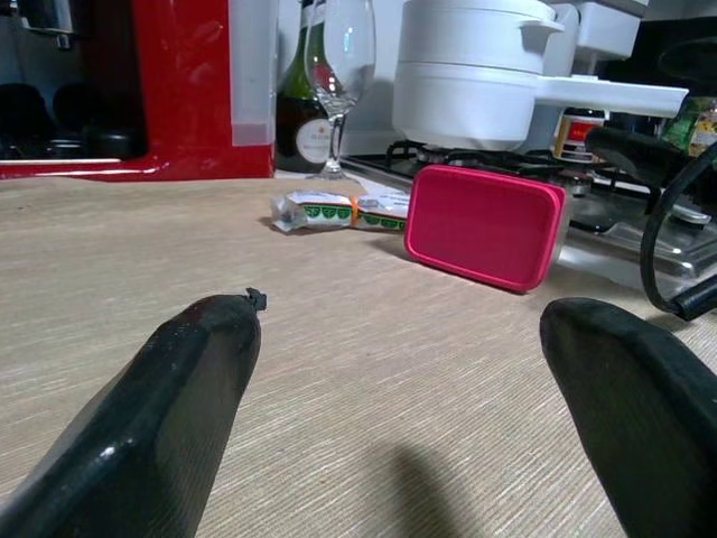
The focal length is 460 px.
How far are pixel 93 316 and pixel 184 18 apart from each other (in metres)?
0.25

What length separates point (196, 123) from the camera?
1.227 ft

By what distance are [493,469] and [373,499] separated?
4.0cm

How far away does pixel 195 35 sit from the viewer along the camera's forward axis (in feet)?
1.15

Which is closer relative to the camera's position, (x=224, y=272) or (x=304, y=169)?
(x=224, y=272)

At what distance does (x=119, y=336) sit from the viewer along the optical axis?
0.618 feet

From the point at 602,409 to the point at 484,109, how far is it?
52.5cm

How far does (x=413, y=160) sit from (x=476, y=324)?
0.47m

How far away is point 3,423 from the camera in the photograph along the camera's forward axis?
0.455 ft

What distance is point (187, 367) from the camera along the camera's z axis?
0.07m

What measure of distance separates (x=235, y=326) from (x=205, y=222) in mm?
278

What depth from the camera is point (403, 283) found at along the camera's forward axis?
0.27 metres

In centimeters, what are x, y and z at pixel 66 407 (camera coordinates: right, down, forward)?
(-9.6, 4.5, 14.7)

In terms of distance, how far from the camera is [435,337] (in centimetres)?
21.1

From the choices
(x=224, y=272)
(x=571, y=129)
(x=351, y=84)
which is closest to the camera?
(x=224, y=272)

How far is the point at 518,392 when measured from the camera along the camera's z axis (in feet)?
0.58

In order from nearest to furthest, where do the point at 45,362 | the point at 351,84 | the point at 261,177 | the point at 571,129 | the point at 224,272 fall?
the point at 45,362, the point at 224,272, the point at 261,177, the point at 351,84, the point at 571,129

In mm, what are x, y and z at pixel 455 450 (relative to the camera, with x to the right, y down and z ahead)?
(29, 58, 146)

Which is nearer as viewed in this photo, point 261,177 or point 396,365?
point 396,365

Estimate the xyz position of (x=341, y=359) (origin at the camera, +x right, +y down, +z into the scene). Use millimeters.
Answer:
(-9, 37, 188)

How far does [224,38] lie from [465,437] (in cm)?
35.3

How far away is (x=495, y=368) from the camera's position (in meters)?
0.19

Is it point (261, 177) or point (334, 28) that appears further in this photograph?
point (334, 28)
